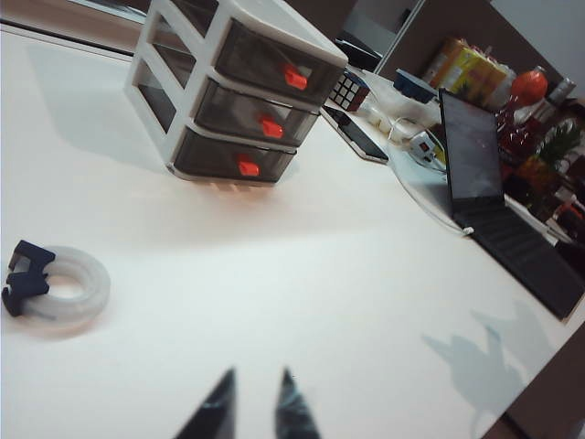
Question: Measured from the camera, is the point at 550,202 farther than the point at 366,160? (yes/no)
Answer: yes

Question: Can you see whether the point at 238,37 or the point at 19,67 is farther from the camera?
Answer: point at 19,67

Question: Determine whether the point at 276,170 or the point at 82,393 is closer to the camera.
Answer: point at 82,393

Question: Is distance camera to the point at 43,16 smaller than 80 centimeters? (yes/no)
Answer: yes

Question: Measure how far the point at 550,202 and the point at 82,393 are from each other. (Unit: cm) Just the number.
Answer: 119.8

